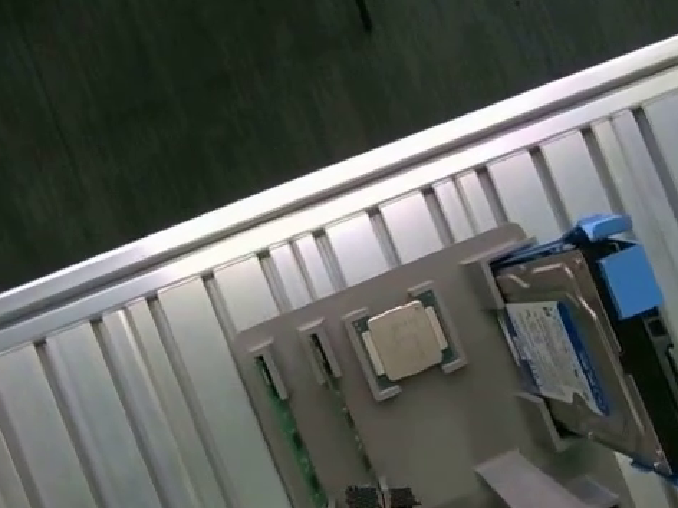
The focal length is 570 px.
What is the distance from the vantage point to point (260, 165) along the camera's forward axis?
48.96 inches

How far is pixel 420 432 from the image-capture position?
36.3cm

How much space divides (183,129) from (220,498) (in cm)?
101.9

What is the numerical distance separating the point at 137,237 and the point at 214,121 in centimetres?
30.2

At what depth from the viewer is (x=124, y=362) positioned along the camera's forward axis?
1.232 feet

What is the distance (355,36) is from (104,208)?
666 millimetres

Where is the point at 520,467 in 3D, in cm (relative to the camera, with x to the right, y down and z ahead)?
(11.2, 13.2, 33.7)

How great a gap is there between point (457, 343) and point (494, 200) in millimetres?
105

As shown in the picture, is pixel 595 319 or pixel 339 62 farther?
pixel 339 62

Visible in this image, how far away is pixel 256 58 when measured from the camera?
1.279 m

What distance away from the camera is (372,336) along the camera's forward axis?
35.7cm

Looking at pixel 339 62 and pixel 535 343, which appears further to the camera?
pixel 339 62

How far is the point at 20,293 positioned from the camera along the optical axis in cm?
37.8

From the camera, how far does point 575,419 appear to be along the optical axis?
11.78 inches

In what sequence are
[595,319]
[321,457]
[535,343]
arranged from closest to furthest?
[595,319]
[535,343]
[321,457]

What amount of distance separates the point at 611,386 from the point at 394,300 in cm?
15.8

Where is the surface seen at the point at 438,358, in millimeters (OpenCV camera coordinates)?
(64, 67, 356)

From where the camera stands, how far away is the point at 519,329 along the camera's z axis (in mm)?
333

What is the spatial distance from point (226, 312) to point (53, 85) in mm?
1109

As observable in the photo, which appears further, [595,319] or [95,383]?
[95,383]

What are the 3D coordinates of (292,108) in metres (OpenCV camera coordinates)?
(-0.101, -0.317, 1.264)

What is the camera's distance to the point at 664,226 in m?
0.389

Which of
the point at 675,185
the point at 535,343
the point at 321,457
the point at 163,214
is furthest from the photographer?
the point at 163,214
